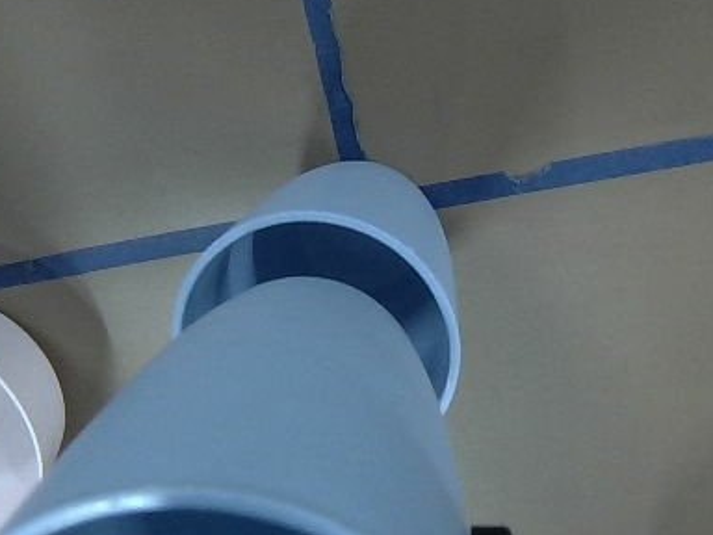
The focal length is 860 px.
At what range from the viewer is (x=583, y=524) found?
1.193ft

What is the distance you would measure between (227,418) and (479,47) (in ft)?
0.664

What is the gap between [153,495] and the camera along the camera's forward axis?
0.115 m

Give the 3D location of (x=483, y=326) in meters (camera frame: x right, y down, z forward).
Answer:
(0.050, 0.023, 0.337)

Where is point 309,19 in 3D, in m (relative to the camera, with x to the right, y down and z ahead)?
(-0.016, -0.087, 0.304)

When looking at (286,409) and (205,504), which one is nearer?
(205,504)

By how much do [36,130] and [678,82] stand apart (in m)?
0.236

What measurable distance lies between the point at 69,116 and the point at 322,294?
17.6cm

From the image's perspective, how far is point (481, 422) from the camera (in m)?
0.353

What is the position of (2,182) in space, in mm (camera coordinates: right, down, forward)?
(-138, -33, 344)

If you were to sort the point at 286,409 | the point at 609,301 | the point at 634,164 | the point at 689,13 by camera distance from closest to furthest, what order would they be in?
the point at 286,409 < the point at 689,13 < the point at 634,164 < the point at 609,301

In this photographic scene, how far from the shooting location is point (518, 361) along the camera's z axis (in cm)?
34.0

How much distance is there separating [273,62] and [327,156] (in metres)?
0.039

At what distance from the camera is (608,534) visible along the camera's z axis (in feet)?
1.193

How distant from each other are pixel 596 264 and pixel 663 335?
0.129 feet

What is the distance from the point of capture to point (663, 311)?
1.062 ft

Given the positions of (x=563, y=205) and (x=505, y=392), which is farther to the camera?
(x=505, y=392)

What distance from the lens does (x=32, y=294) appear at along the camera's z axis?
14.16 inches

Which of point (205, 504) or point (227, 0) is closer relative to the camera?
point (205, 504)

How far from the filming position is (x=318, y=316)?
182 mm

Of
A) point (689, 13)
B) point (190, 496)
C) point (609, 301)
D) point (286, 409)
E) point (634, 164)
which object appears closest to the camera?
point (190, 496)

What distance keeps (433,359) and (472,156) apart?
0.087 m

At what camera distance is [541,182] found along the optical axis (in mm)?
313
